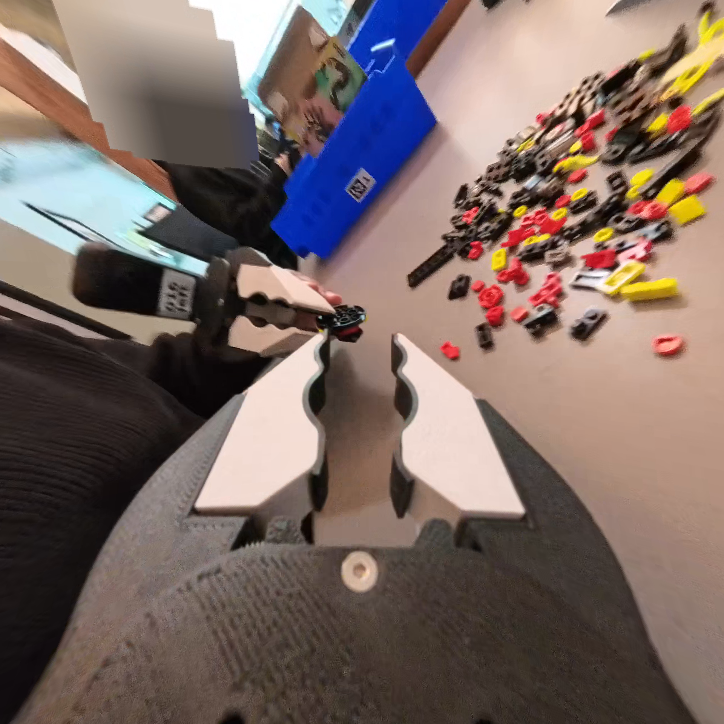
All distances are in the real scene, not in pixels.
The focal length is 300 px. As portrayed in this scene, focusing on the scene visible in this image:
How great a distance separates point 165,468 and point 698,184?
0.230 m

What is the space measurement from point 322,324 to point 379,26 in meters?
0.762

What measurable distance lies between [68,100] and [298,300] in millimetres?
2041

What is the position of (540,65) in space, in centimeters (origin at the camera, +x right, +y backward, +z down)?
(16.9, -28.9, -28.2)

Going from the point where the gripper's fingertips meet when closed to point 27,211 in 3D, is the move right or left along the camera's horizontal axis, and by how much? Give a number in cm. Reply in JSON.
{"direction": "left", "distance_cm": 338.0}

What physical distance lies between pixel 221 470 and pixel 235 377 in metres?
0.350

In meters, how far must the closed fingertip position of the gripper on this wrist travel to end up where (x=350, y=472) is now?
0.131

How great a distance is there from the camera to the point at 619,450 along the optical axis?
0.386ft

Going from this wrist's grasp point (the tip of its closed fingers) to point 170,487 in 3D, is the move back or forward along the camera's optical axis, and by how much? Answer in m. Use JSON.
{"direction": "back", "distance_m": 0.086}

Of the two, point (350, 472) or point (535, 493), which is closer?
point (535, 493)

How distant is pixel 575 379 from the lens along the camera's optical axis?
0.141m

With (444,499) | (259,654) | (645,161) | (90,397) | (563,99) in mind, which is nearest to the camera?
(259,654)

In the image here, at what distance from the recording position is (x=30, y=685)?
14.0 cm

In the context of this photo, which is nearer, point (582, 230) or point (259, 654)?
point (259, 654)

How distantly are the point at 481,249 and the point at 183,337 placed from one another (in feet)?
1.232

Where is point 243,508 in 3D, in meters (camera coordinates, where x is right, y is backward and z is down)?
(-0.025, -0.063, 0.030)

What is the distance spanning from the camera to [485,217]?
0.793 feet

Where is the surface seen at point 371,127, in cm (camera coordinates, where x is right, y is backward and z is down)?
(1.3, -41.4, -32.0)

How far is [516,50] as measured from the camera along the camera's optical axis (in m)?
0.340

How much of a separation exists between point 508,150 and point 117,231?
4917 mm

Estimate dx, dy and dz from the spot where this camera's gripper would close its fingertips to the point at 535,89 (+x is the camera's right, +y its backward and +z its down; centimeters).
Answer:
(15.7, -12.3, -23.2)

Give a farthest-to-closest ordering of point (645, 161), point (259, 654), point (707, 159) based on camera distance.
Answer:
point (645, 161)
point (707, 159)
point (259, 654)

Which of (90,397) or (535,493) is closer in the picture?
(535,493)

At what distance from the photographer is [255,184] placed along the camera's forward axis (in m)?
1.075

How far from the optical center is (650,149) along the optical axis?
16.1cm

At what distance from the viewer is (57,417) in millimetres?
225

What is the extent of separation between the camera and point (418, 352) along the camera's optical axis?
117mm
